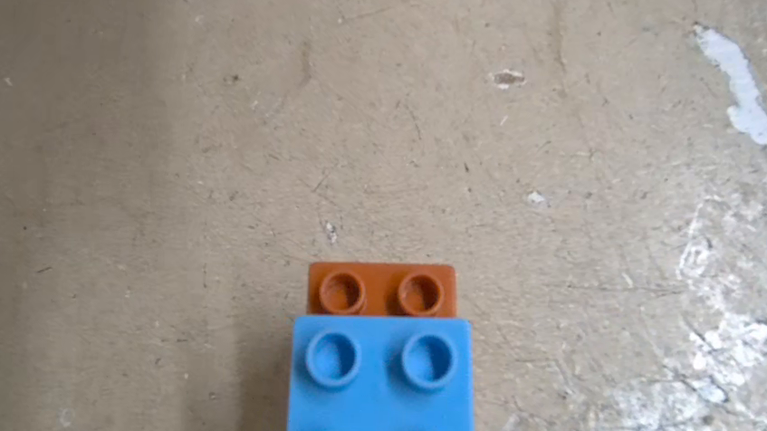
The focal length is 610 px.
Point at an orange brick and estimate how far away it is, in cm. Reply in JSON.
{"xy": [386, 290], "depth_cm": 12.6}
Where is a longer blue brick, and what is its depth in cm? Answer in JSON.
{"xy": [380, 403], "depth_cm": 10.0}
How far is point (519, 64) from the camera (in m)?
0.188
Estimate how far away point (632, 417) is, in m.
0.155
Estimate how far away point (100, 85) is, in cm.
19.9
